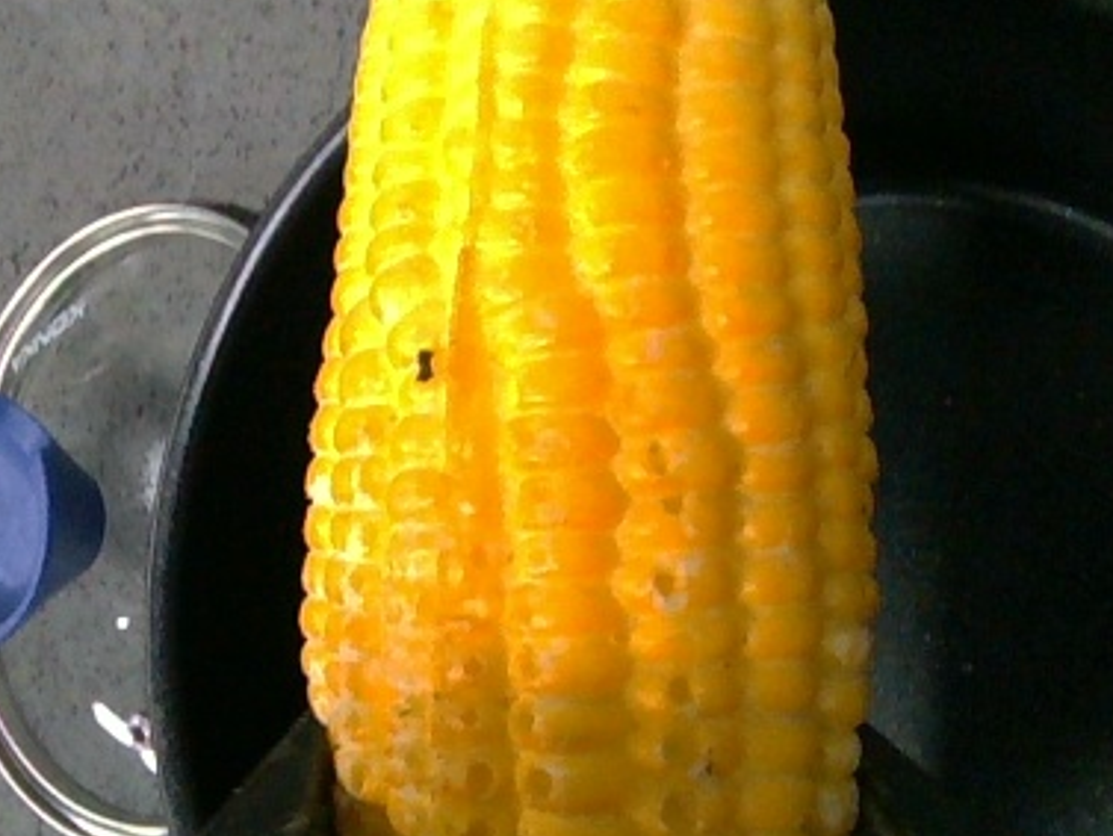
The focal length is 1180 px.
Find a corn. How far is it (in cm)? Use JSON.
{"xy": [586, 612], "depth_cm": 8.0}
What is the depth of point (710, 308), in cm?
8.4
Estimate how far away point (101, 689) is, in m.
0.321
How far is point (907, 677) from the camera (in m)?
0.193
